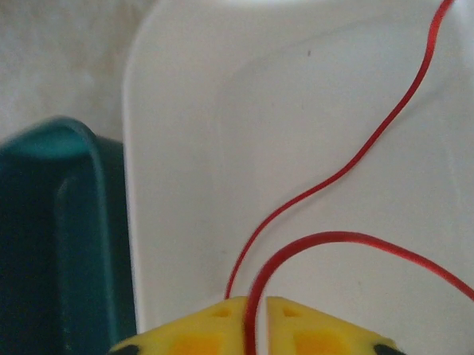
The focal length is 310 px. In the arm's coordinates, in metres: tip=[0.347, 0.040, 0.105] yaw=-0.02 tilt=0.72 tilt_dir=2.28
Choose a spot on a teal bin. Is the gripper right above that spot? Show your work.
Teal bin: pixel (68, 306)
Where the gripper would land: (338, 267)
Offset right in the image ≈ -0.248 m
Offset up in the image ≈ -0.057 m
Image right, in the arm's axes = (cos(yaw), sin(yaw)) = (cos(-0.02), sin(-0.02)) = (1.000, -0.020)
Image up, in the arm's axes = (-sin(yaw), cos(yaw)) = (0.020, 1.000)
Move = offset right × image right + offset up × image up = -0.248 × (1.000, -0.020) + (-0.057) × (0.020, 1.000) = (-0.249, -0.052) m
Goal = tip + move = (0.347, 0.040) + (-0.249, -0.052) = (0.098, -0.012) m
Length of the move = √((-0.249)² + (-0.052)²) = 0.254 m
Lined up (within 0.02 m)? 0.254 ≥ 0.02, so no
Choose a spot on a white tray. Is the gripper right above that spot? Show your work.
White tray: pixel (253, 97)
Where the gripper would land: (338, 267)
Offset right in the image ≈ -0.051 m
Offset up in the image ≈ 0.102 m
Image right, in the arm's axes = (cos(yaw), sin(yaw)) = (cos(-0.02), sin(-0.02)) = (1.000, -0.020)
Image up, in the arm's axes = (-sin(yaw), cos(yaw)) = (0.020, 1.000)
Move = offset right × image right + offset up × image up = -0.051 × (1.000, -0.020) + 0.102 × (0.020, 1.000) = (-0.049, 0.103) m
Goal = tip + move = (0.347, 0.040) + (-0.049, 0.103) = (0.298, 0.143) m
Length of the move = √((-0.049)² + 0.103²) = 0.114 m
Lined up (within 0.02 m)? 0.114 ≥ 0.02, so no
